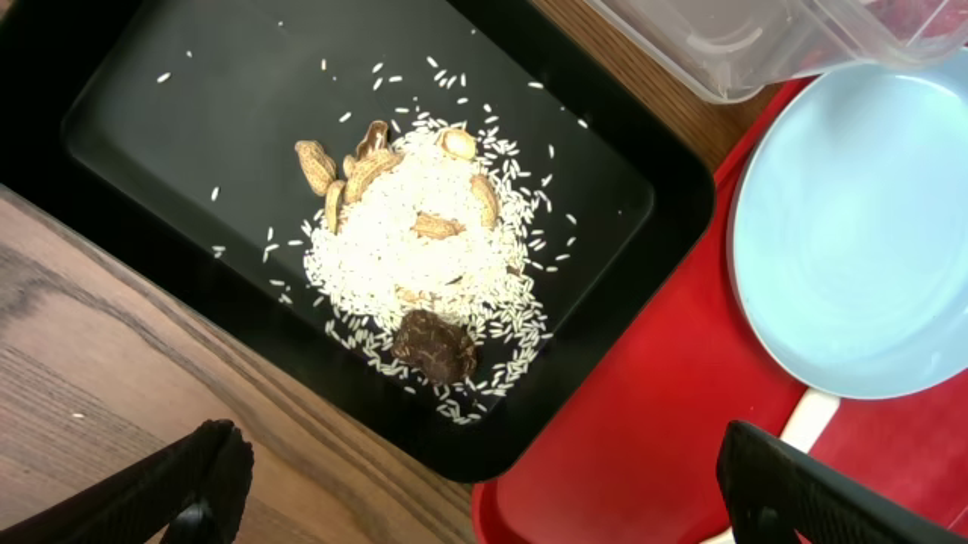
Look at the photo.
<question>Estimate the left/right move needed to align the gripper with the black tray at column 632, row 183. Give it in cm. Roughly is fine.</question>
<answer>right by 8</answer>
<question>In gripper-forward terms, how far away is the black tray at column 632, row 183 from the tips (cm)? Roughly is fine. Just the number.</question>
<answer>18</answer>
